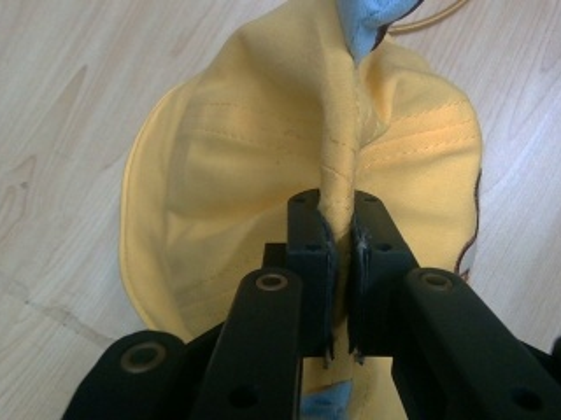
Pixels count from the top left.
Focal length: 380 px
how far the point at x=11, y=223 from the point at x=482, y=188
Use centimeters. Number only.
31.7

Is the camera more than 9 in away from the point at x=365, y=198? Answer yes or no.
no

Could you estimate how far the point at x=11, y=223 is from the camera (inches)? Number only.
10.6

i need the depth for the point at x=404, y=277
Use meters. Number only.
0.074

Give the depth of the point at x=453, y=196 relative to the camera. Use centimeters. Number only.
14.9

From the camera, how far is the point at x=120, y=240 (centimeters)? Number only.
24.9

